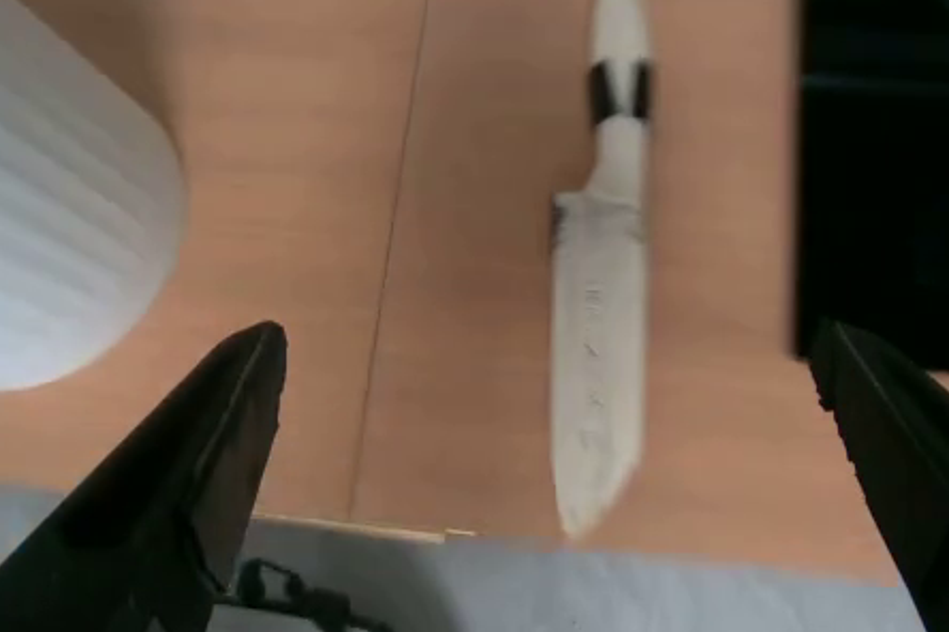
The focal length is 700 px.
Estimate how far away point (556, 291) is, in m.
0.33
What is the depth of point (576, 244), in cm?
33.3
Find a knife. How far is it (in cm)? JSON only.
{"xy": [599, 389], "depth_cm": 31.4}
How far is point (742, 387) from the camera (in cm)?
32.3
